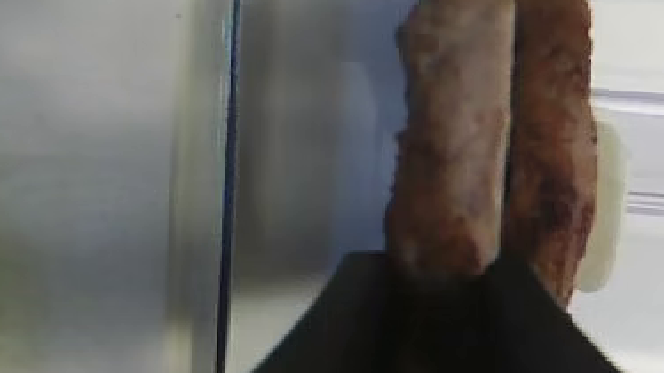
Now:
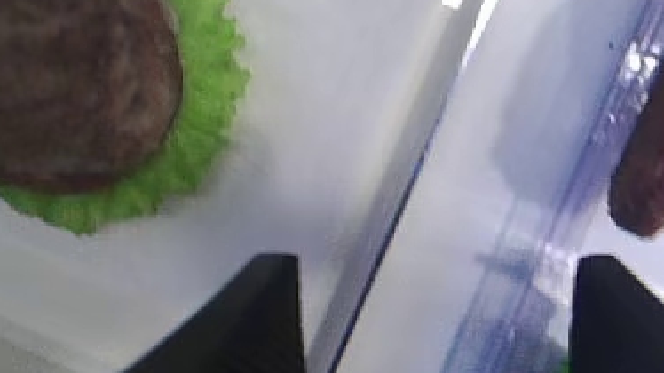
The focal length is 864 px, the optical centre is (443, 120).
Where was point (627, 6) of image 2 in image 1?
hidden
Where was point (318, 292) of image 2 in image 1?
out of view
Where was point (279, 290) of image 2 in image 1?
on the gripper
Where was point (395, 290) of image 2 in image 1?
out of view
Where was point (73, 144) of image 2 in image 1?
out of view
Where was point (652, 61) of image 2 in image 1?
hidden
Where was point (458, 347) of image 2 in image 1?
out of view
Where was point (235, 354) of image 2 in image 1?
on the gripper
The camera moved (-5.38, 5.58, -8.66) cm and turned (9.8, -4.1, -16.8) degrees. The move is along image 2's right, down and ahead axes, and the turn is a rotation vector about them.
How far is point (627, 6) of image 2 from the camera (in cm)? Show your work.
In image 1: hidden, so can't triangulate
Depth ≈ 32.3 cm
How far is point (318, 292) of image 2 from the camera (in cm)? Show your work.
In image 1: out of view, so can't triangulate
Depth ≈ 33.2 cm
